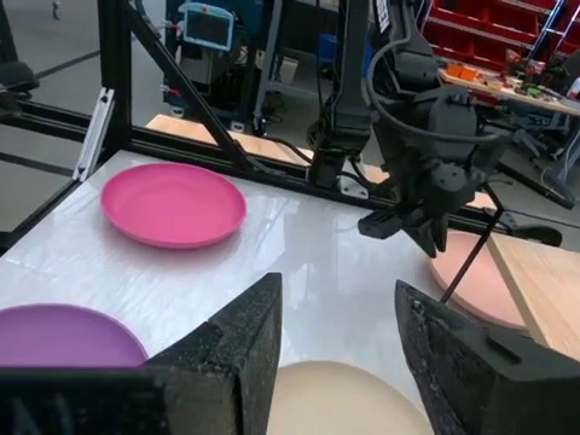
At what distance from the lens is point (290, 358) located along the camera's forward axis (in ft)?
1.33

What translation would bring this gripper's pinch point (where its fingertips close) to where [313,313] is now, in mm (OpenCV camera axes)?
(16, 94, 353)

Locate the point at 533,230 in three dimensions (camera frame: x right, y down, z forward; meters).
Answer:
(0.427, 0.022, 0.678)

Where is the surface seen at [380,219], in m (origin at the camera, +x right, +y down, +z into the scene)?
(0.110, 0.002, 0.476)

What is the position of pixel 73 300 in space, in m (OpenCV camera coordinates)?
(-0.222, 0.085, 0.401)

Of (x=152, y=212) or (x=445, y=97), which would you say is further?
(x=152, y=212)

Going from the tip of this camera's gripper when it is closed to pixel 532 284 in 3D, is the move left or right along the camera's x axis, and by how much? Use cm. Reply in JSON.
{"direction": "right", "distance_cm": 21.0}

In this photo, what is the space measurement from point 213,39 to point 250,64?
37.6 centimetres

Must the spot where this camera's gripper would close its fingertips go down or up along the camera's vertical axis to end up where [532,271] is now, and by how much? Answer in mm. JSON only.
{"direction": "down", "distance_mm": 33}

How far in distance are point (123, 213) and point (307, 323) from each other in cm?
27.7

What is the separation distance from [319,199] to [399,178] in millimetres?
233

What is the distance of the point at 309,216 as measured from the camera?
2.055 ft

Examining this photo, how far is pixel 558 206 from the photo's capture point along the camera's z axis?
2.87 meters

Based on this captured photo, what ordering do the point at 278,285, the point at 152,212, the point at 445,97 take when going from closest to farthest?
1. the point at 278,285
2. the point at 445,97
3. the point at 152,212

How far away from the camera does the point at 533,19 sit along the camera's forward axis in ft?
11.21

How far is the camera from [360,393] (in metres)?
0.37

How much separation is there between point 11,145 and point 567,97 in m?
3.59

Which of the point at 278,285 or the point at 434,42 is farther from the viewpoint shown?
the point at 434,42

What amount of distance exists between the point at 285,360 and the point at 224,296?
104mm

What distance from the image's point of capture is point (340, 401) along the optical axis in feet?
1.20

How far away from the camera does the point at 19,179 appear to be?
1.81 meters

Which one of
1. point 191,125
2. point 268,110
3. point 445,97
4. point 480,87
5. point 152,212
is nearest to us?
point 445,97

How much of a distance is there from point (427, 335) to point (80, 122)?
2.413 feet

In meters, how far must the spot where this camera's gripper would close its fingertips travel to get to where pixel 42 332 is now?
0.34

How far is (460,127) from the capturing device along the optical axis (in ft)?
1.31

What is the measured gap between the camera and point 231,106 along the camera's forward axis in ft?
9.01
